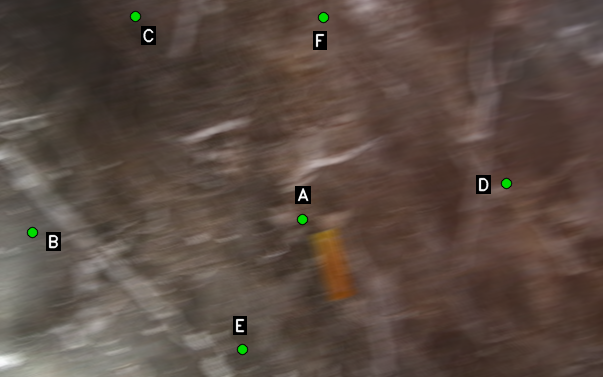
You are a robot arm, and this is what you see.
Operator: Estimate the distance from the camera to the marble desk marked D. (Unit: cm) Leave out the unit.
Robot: 29.6
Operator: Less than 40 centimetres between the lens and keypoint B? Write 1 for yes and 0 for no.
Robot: 1
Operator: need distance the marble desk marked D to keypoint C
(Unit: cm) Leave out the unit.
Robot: 28.8
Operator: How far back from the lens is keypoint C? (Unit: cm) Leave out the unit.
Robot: 24.0
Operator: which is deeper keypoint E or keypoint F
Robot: keypoint F
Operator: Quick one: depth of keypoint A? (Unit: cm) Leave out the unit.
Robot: 24.5
